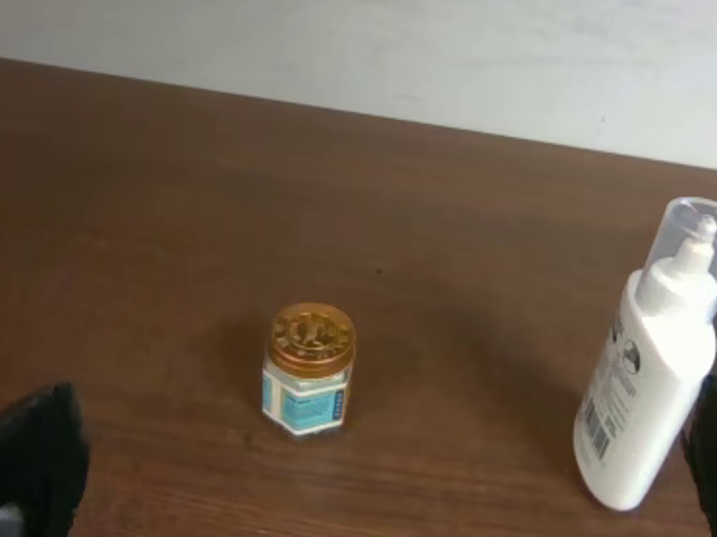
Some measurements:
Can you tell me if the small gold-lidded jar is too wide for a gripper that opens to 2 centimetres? yes
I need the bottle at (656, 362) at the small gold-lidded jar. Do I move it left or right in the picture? left
